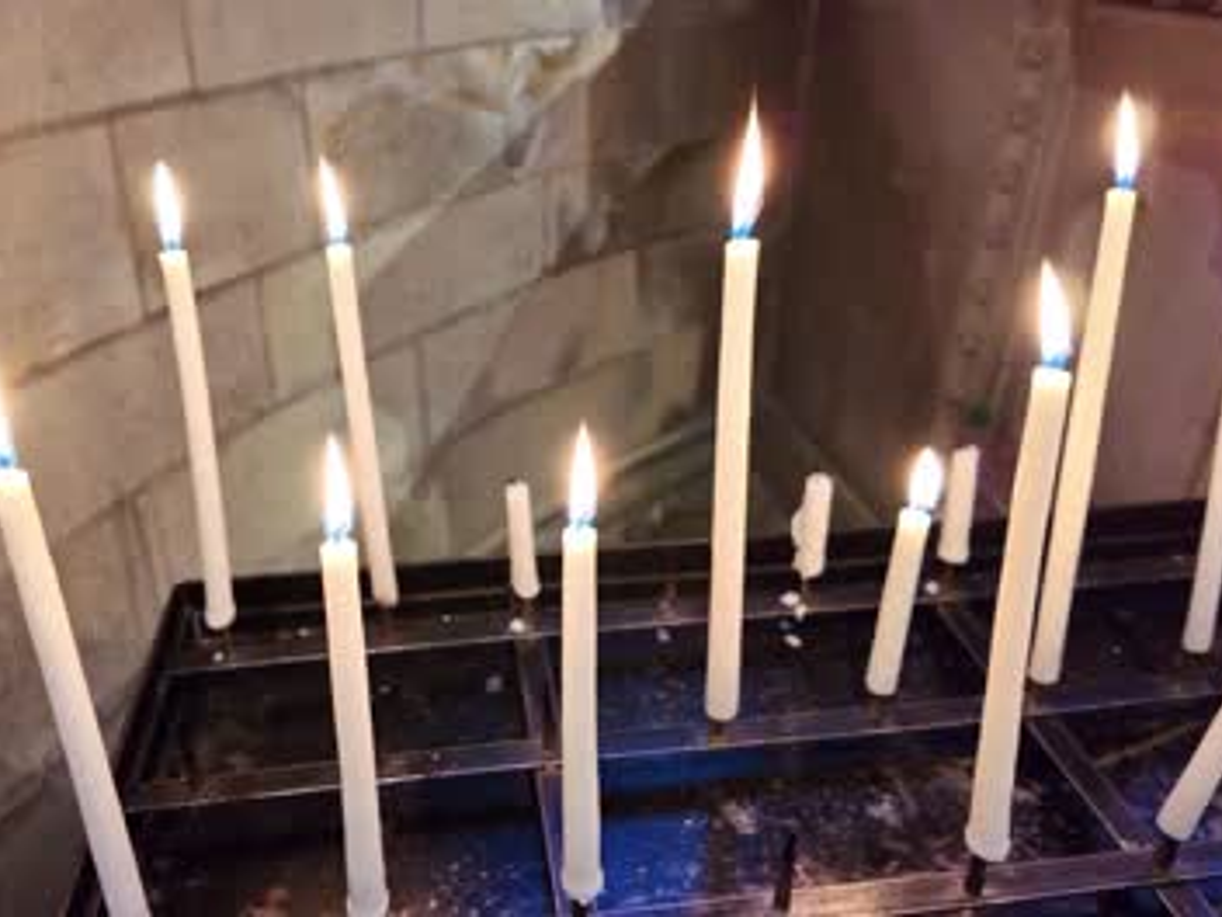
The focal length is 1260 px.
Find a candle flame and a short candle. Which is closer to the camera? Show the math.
Candle flame: pixel (748, 178), depth ≈ 43.6 cm
Short candle: pixel (904, 574), depth ≈ 50.8 cm
Comparison: 43.6 < 50.8
Closer to the camera: candle flame
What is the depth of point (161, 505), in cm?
71.1
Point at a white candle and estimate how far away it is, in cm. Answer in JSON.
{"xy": [734, 425], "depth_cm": 45.6}
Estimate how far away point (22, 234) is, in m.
0.59
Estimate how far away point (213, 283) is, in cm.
71.1
